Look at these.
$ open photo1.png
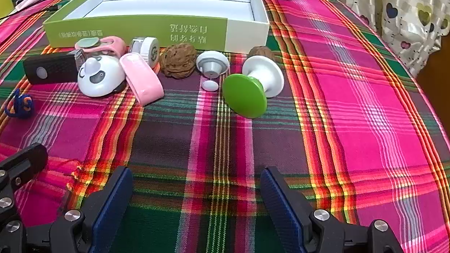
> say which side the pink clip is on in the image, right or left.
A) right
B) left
B
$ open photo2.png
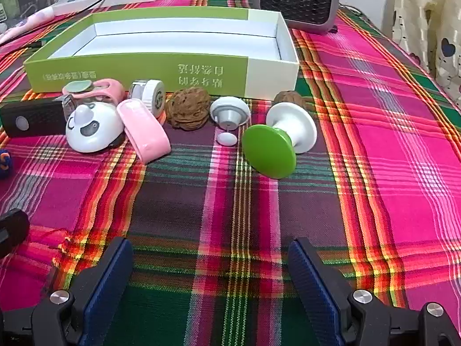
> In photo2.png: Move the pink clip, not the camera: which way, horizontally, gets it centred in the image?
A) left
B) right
B
